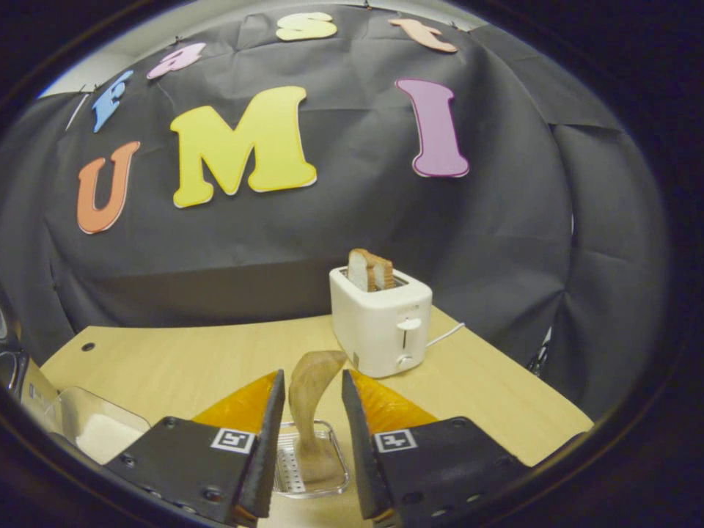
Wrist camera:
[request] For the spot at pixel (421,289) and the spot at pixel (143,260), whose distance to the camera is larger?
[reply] the spot at pixel (143,260)
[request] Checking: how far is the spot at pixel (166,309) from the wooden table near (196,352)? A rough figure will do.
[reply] 232 mm
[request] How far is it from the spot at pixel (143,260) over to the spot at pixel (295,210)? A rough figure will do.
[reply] 451 mm
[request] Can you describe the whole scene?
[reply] Two black and orange gripper fingers reach over a light wood-coloured table, with a brownish curved object between them and a small metal tray below. A white toaster with bread sticking out of the top stands further back on the table. Behind it hangs a black cloth backdrop decorated with colourful letters.
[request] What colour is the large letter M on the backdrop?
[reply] Yellow
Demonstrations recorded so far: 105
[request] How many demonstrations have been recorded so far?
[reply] So far, 105 demonstrations have been recorded.
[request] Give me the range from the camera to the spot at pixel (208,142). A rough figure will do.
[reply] 444 mm
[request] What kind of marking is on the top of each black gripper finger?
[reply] A black-and-white square marker
